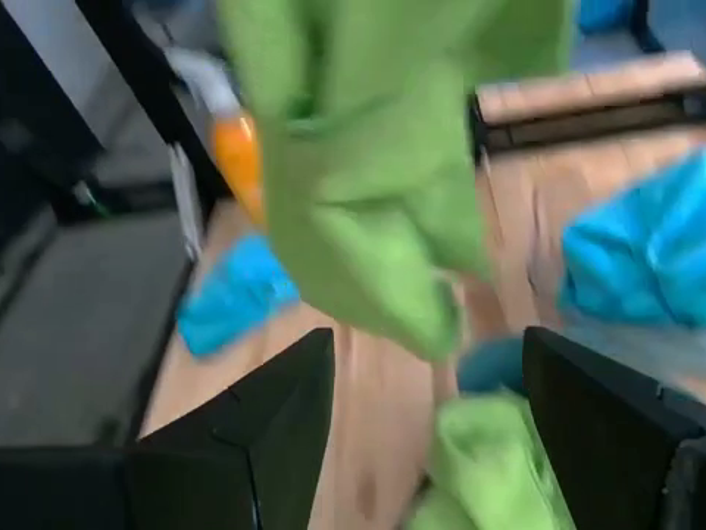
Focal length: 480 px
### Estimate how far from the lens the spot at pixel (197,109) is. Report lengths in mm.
659 millimeters

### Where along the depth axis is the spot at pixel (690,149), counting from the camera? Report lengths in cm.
59.2 centimeters

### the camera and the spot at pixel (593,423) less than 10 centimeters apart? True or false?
True

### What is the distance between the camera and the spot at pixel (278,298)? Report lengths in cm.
58.9 centimeters

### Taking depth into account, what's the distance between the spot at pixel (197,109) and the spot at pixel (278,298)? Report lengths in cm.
28.6 centimeters

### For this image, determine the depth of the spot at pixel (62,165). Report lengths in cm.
76.5 centimeters

